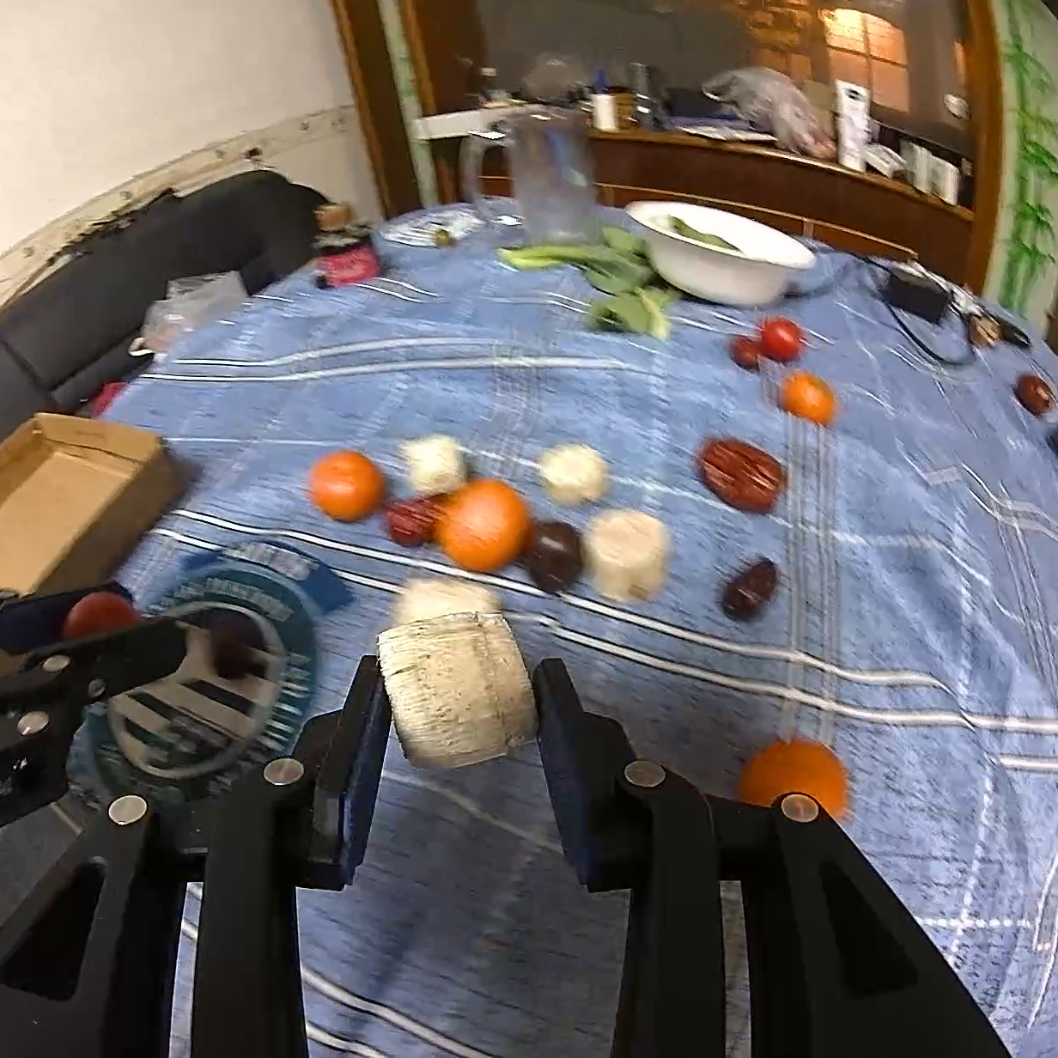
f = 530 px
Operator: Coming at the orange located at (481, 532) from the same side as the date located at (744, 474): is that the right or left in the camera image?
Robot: Right
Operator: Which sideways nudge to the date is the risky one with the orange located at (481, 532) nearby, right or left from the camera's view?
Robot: Left
